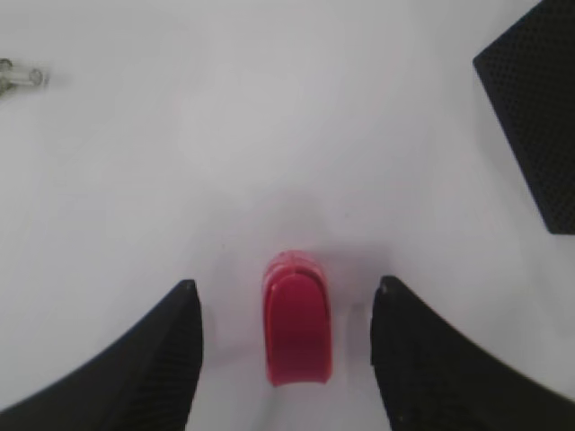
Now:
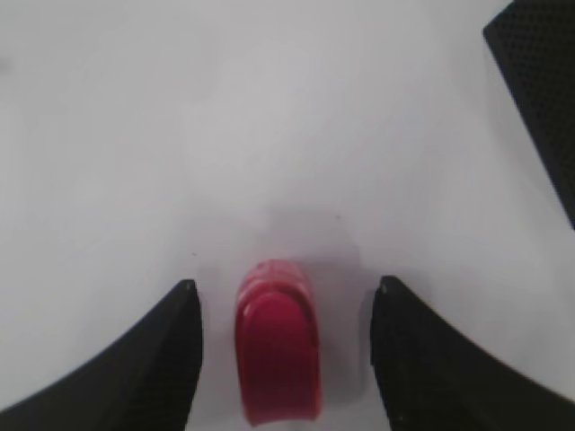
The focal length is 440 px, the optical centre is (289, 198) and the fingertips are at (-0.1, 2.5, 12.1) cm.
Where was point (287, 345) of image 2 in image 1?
[305, 317]
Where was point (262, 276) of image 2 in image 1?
[285, 262]
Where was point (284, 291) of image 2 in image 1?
[303, 273]
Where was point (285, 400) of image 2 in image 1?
[302, 364]
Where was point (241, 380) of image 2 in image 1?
[267, 346]
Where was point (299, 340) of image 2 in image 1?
[316, 313]
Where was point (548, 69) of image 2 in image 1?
[525, 96]
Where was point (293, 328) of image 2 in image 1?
[311, 303]
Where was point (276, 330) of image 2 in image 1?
[297, 305]
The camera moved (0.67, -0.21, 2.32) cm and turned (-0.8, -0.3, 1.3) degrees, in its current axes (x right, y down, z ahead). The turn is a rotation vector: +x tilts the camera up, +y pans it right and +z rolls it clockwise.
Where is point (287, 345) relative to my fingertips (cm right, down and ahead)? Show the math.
Same point in image 1: (305, 317)
Lens distortion: small
Corrected for the turn = (305, 317) rotated by (0.8, 0.3, -1.3) degrees = (310, 310)
Parallax in y = 310 - 345 = -35 px
Pixels from centre = 310 - 198 = 112 px
Depth = (focal length * move down - pixels from centre * move ahead) / parallax = (440 * (-0.21) - 112 * 2.32) / (-35) = (-92.4 - 259.84) / (-35) = -352.24 / (-35) = 10.1 cm
Right of the camera = (x - centre x) * depth / focal length = (287 - 289) * 10.1 / 440 = 0.0 cm
Down from the camera = (y - centre y) * depth / focal length = (345 - 198) * 10.1 / 440 = 3.4 cm
Offset = (right, down, depth) - fingertips = (0.0, 3.4, 10.1) - (-0.1, 2.5, 12.1) = (0.1, 0.9, -2.0) cm
If I closed now, would that point be between the fingertips? yes
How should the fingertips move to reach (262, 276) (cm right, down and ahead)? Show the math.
Same point in image 1: (285, 262)
Lens distortion: small
Corrected for the turn = (285, 262) rotated by (0.8, 0.3, -1.3) degrees = (289, 256)
Parallax in x = 289 - 262 = 27 px
Pixels from centre = 289 - 289 = 0 px
Depth = (focal length * move right - pixels from centre * move ahead) / parallax = (440 * 0.67 - 0 * 2.32) / 27 = (294.8 - 0) / 27 = 294.8 / 27 = 10.9 cm
Right of the camera = (x - centre x) * depth / focal length = (262 - 289) * 10.9 / 440 = -0.7 cm
Down from the camera = (y - centre y) * depth / focal length = (276 - 198) * 10.9 / 440 = 1.9 cm
Offset = (right, down, depth) - fingertips = (-0.7, 1.9, 10.9) - (-0.1, 2.5, 12.1) = (-0.6, -0.6, -1.2) cm
If I closed now, would that point be between the fingertips? maybe
